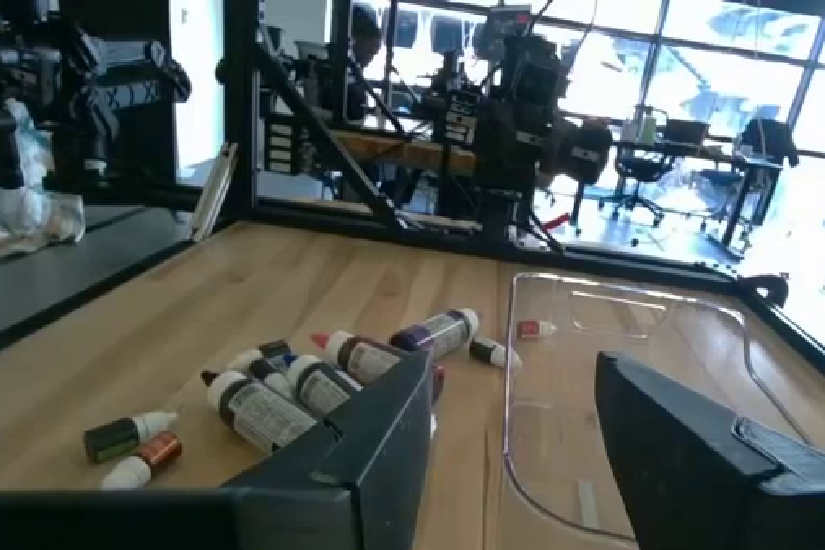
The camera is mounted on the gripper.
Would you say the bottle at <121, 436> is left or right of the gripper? left
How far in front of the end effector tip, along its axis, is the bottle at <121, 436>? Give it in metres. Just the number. 0.161
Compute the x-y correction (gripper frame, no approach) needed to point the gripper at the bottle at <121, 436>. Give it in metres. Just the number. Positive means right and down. (-0.218, 0.131)
